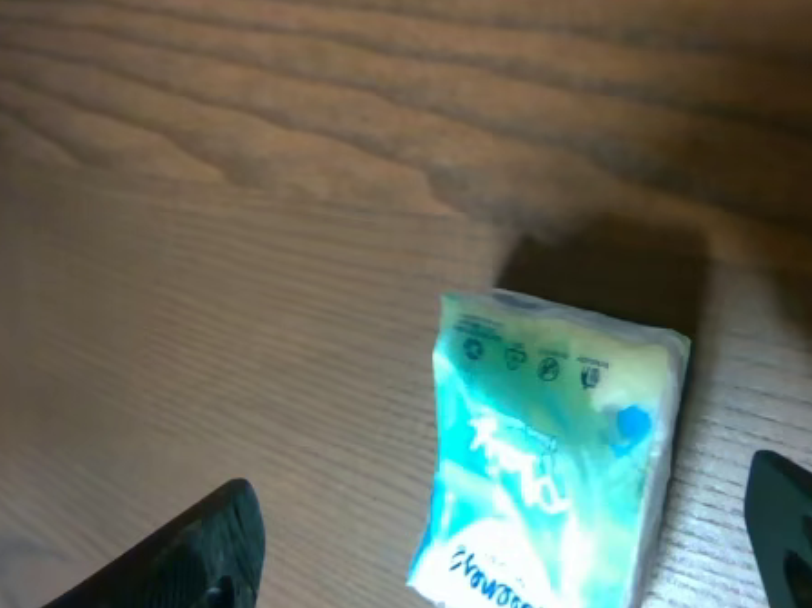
[INFO] the packet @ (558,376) left/right of gripper: right
[INFO] gripper-frame vertical shift to the packet (mm; count up as positive): 12
[INFO] end effector to the packet axial (mm): 25
